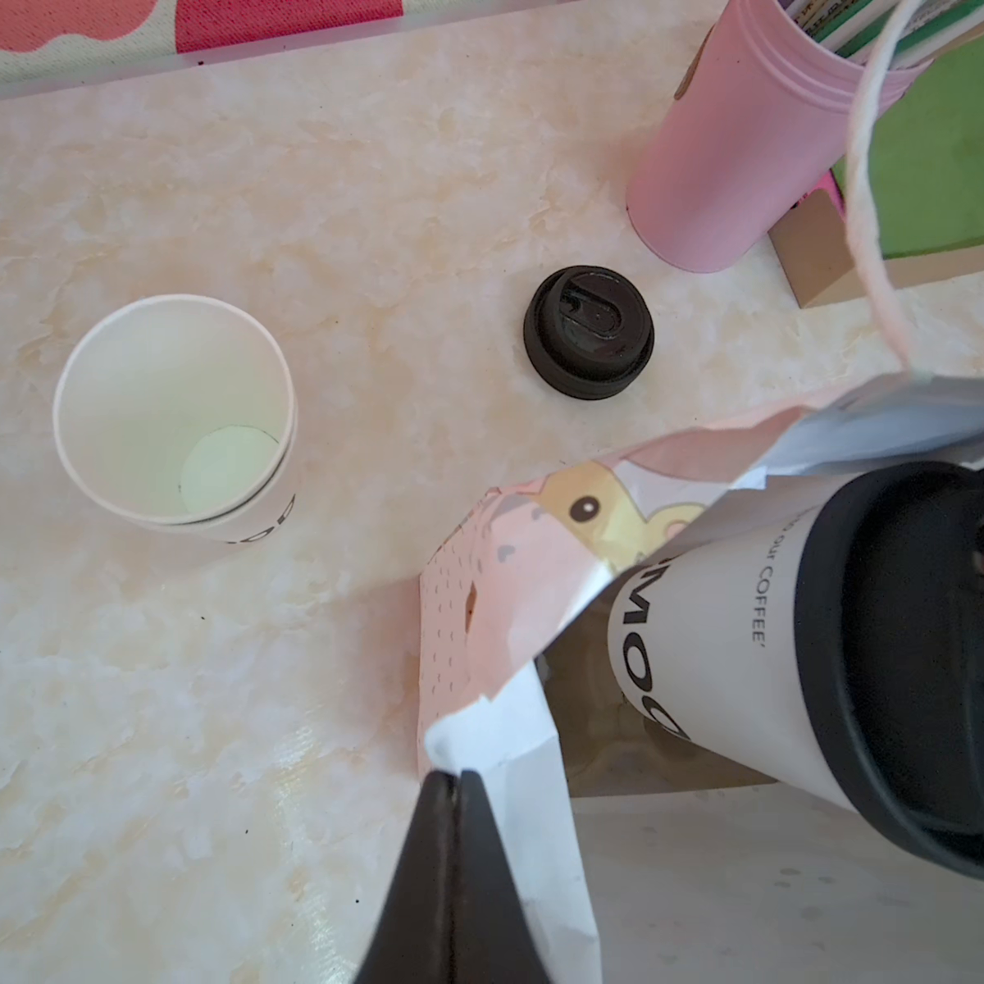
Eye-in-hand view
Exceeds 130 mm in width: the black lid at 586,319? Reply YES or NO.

NO

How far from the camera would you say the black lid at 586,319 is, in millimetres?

367 mm, roughly.

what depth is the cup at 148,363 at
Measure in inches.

About 9.6 in from the camera.

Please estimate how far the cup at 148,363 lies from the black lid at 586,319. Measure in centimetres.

It's about 26.1 cm.

